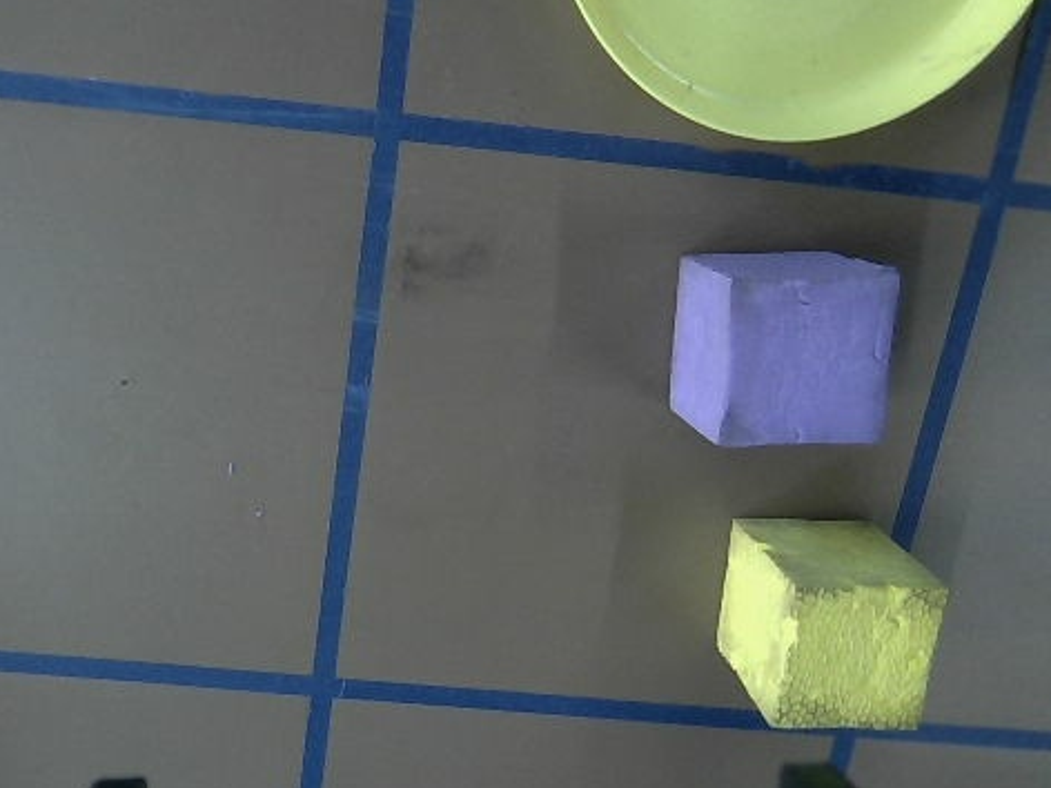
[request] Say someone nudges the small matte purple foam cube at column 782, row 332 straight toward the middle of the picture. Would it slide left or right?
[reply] left
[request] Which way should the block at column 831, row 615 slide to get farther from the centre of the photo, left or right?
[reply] right
